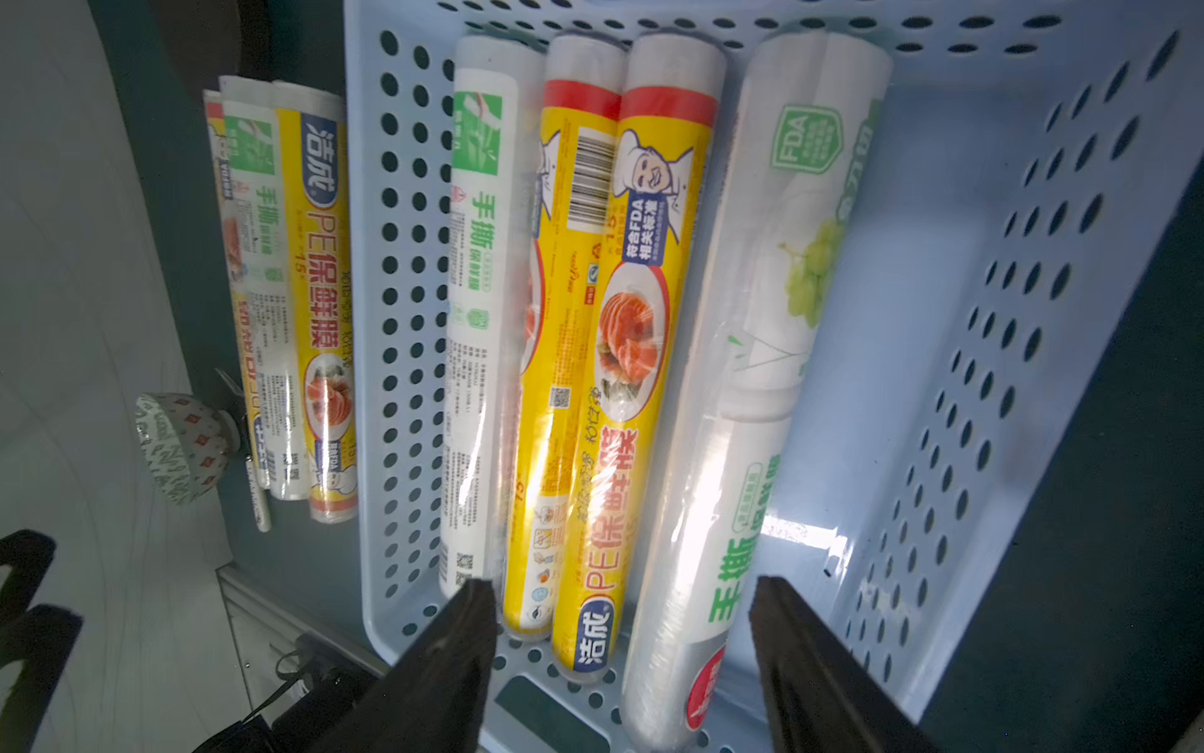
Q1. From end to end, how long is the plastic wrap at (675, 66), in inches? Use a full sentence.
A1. The true length of the plastic wrap at (675, 66), not its pixel size, is 11.4 inches.

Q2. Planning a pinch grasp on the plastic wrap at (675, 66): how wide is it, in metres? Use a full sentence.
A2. Side to side, the width of the plastic wrap at (675, 66) is about 0.038 metres.

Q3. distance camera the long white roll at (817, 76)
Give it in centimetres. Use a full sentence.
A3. The range from the camera to the long white roll at (817, 76) is 13.1 centimetres.

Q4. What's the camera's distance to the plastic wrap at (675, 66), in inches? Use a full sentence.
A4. In camera coordinates, the plastic wrap at (675, 66) has a depth of 6.0 inches.

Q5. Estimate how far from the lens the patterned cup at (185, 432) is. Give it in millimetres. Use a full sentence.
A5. Along the camera's viewing axis, the patterned cup at (185, 432) is 417 millimetres out.

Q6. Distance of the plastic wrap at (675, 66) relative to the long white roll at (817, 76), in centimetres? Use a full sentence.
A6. Taking depth into account, the long white roll at (817, 76) and the plastic wrap at (675, 66) are 4.9 centimetres apart.

